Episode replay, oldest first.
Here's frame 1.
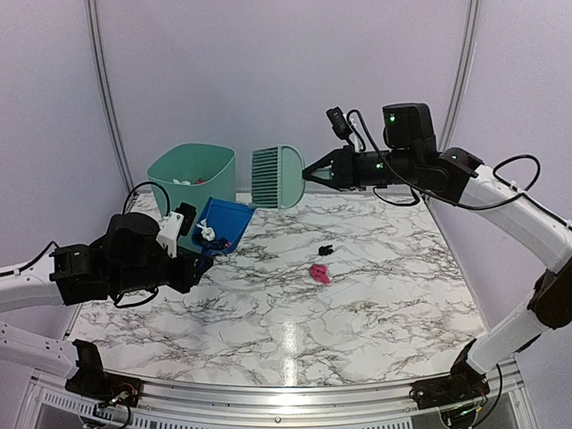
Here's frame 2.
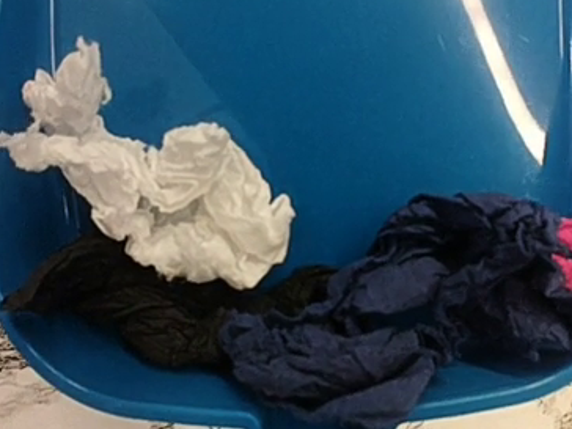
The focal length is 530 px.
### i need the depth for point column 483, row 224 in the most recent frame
0.082 metres

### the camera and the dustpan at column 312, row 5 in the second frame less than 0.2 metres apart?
Yes

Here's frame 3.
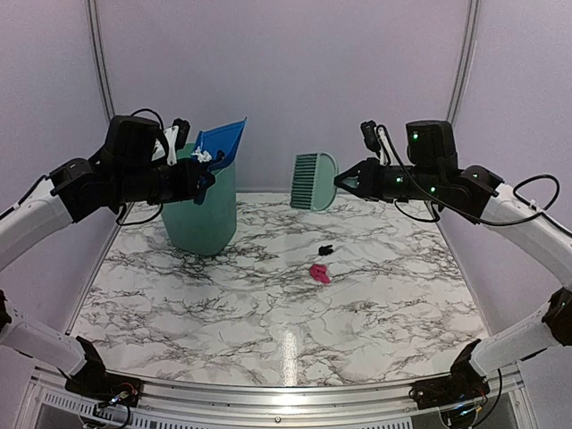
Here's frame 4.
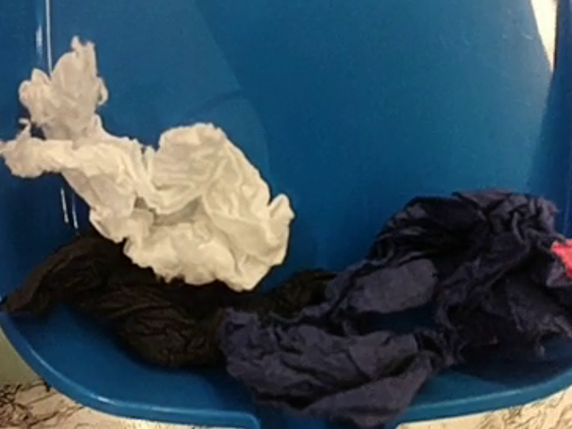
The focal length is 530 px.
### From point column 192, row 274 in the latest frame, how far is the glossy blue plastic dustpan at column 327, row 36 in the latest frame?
0.050 metres

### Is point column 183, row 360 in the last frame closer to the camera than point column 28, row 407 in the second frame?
Yes

